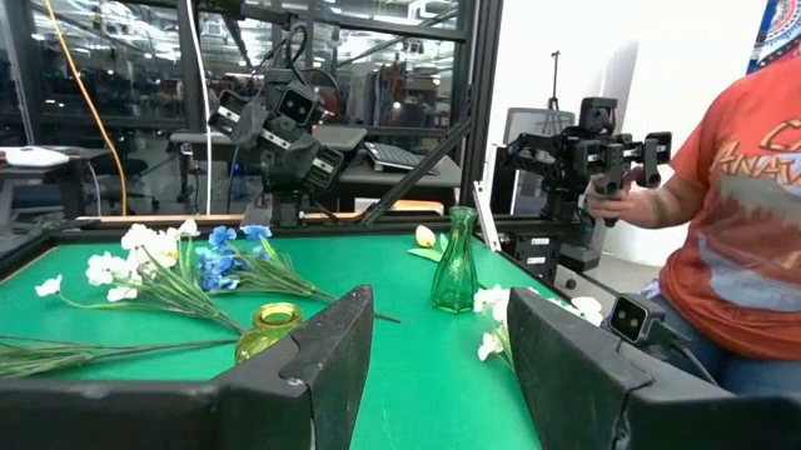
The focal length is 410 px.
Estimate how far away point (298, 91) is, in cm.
57.0
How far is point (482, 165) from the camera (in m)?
0.81
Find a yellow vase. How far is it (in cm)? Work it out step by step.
Pixel: (277, 319)
Edge pixels: (237, 345), (295, 306)
Size in the image = √((295 - 237)² + (345 - 306)²) = 70 px
Physical size ≈ 4.4 cm
Depth = focal length × physical size / size in the image = 410 × 4.4 / 70 = 25.8 cm
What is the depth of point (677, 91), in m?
2.65
